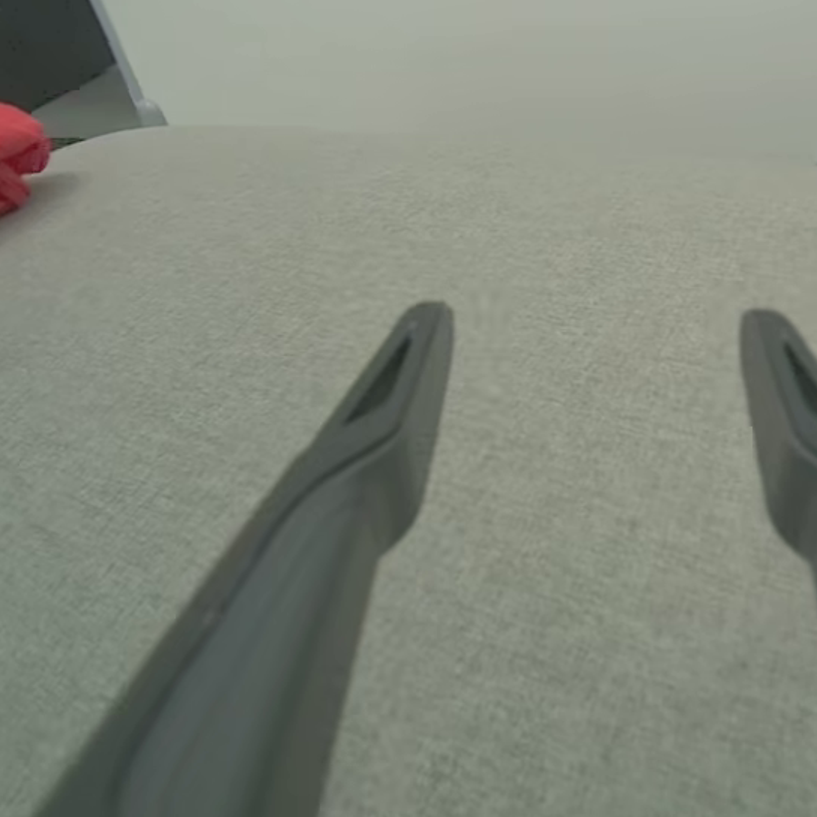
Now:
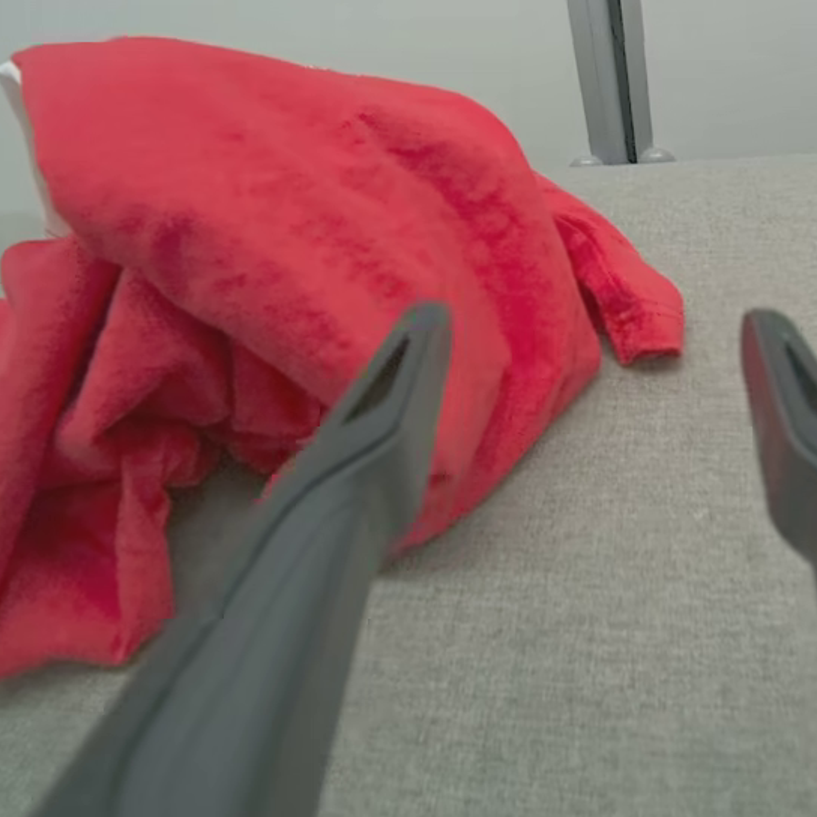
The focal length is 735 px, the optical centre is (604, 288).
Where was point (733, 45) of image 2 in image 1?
out of view
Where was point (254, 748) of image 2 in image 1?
on the gripper
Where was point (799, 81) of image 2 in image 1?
out of view
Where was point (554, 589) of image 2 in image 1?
out of view
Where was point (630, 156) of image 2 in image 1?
out of view
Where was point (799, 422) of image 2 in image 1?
on the gripper
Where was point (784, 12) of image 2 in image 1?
out of view
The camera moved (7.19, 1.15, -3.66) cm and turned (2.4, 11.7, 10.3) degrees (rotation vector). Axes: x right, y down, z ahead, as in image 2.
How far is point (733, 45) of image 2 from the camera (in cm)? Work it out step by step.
Match in image 1: out of view, so can't triangulate
Estimated depth ≈ 66.4 cm
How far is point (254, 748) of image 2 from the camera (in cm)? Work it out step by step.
Match in image 1: it moves with the camera, so can't triangulate
Estimated depth ≈ 5.4 cm
